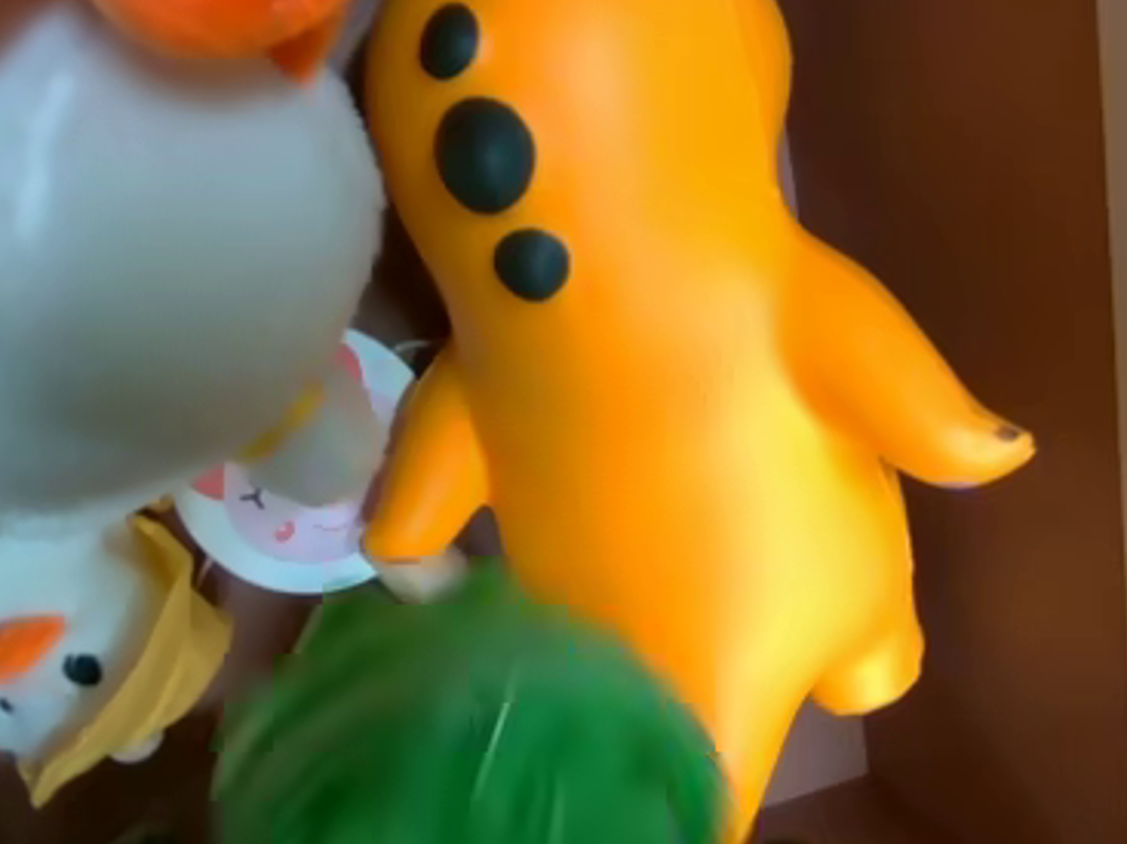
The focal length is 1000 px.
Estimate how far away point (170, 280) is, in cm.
10.8
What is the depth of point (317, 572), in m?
0.18
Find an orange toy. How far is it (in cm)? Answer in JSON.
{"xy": [677, 400], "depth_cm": 13.6}
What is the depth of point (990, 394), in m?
0.15
